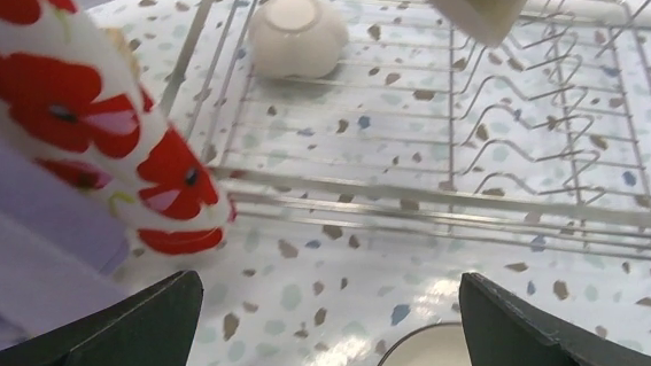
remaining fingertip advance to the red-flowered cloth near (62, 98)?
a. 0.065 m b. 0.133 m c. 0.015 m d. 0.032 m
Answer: a
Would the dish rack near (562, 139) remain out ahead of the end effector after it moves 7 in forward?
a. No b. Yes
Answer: b
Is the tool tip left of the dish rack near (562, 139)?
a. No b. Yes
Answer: b
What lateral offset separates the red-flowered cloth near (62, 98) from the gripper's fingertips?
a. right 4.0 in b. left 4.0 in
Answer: b
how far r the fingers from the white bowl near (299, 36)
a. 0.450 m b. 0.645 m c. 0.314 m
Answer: c
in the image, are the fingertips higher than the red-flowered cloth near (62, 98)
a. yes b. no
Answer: b
